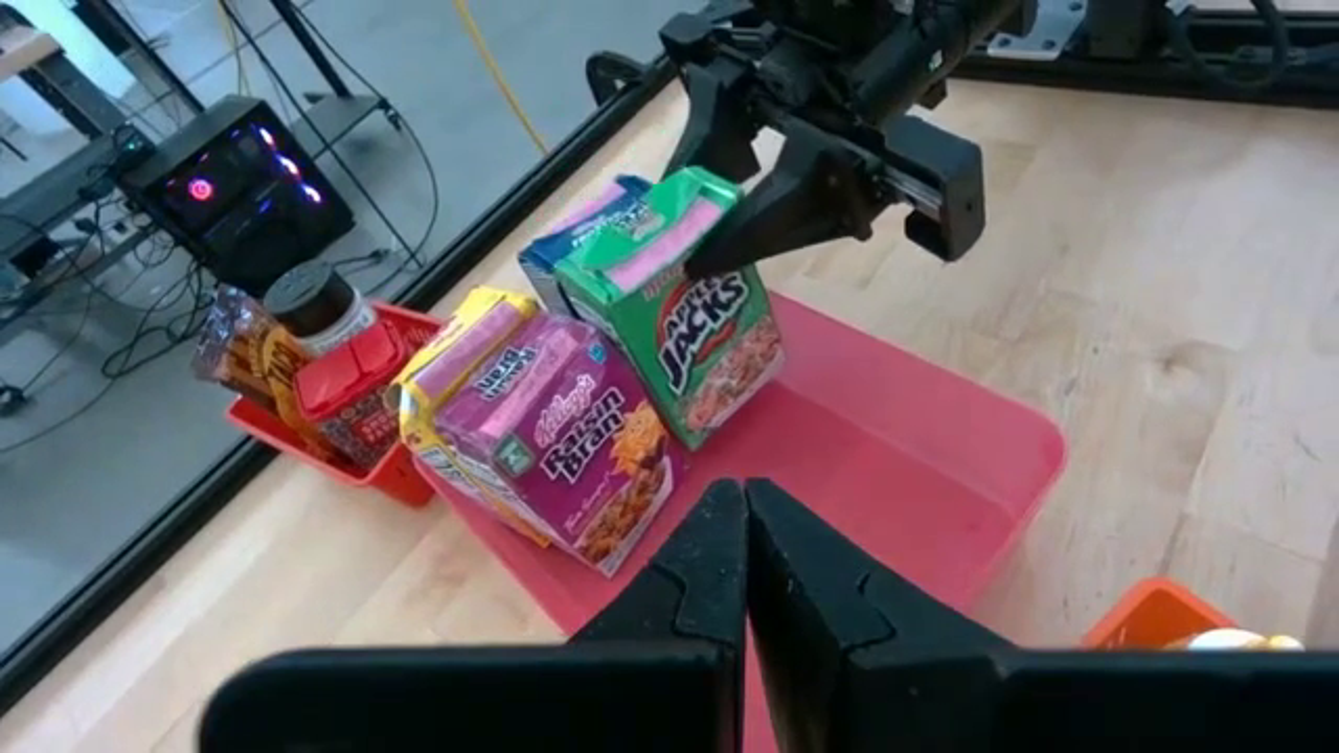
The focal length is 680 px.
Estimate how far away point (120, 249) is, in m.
2.29
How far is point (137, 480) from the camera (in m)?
1.93
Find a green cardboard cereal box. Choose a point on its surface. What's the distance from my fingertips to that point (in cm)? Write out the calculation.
Where the fingertips would meet: at (737, 501), depth ≈ 11.0 cm
Green cardboard cereal box: at (695, 331), depth ≈ 30.1 cm
Forward = object depth - fingertip depth = 30.1 - 11.0 = 19.1 cm
Right of the fingertips ≈ -0.1 cm
Down from the fingertips ≈ -4.2 cm
Total distance = sqrt(forward^2 + right^2 + down^2) = sqrt(19.1^2 + (-0.1)^2 + (-4.2)^2) = 19.6 cm
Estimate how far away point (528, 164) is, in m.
2.35
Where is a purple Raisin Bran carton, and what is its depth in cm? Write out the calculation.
Position in the image: (551, 425)
Opposite edges: (515, 505), (632, 371)
Size in the image = sqrt((632 - 515)^2 + (505 - 371)^2) = 178 px
Real size ≈ 7.5 cm
Depth = focal length * real size / size in the image = 680 * 7.5 / 178 = 28.7 cm
